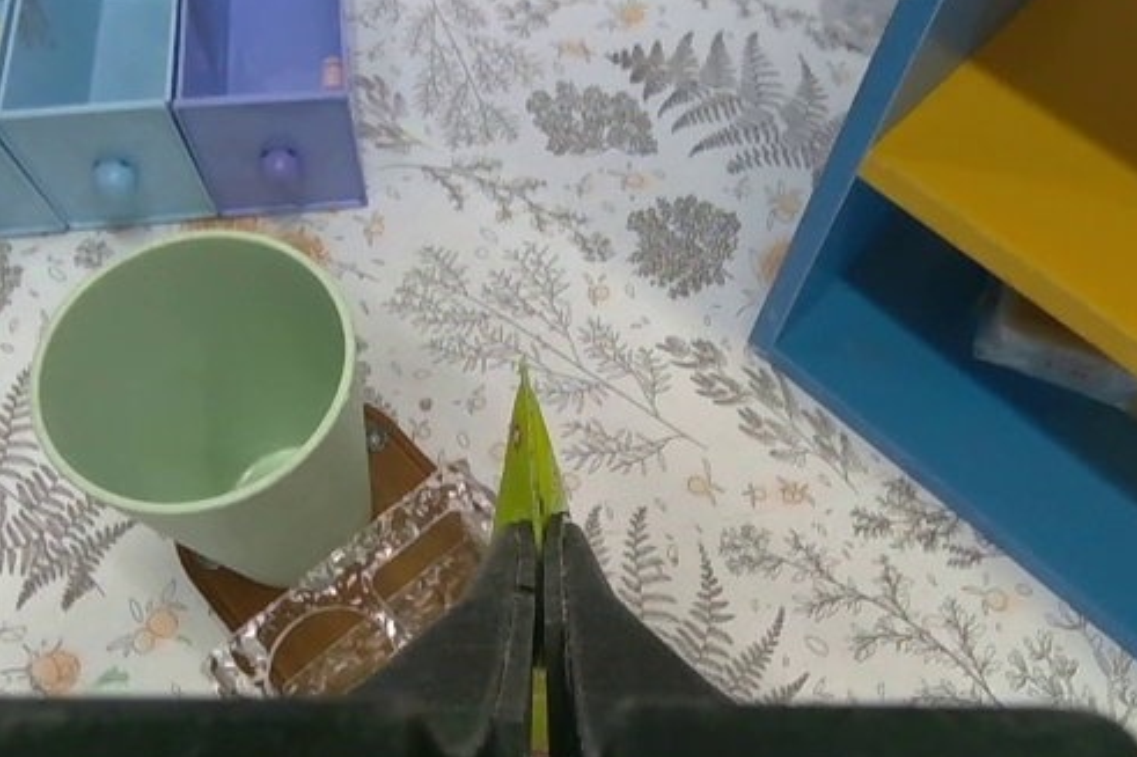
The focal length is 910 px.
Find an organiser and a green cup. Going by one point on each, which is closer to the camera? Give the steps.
Organiser: at (84, 116), depth: about 38.3 cm
Green cup: at (193, 376), depth: about 30.9 cm
Depths: 30.9 < 38.3
Closer: green cup
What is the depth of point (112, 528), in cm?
38.5
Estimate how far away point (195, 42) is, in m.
0.426
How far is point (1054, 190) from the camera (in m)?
0.297
